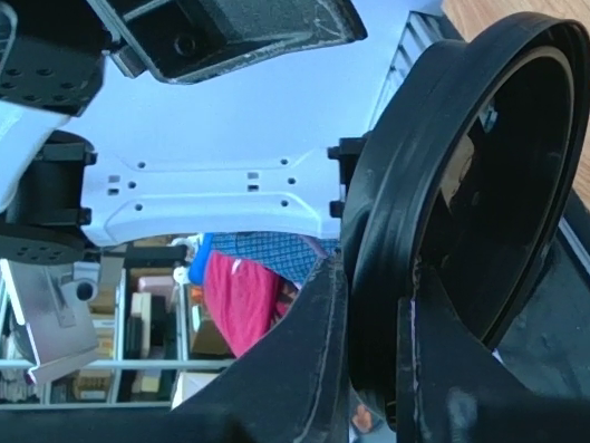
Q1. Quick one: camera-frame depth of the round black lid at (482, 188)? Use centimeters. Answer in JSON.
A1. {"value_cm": 17.7}

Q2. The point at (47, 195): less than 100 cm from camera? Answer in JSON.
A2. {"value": true}

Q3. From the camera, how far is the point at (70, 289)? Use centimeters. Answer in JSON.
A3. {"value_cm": 107.4}

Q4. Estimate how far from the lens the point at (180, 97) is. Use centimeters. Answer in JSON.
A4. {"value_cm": 88.1}

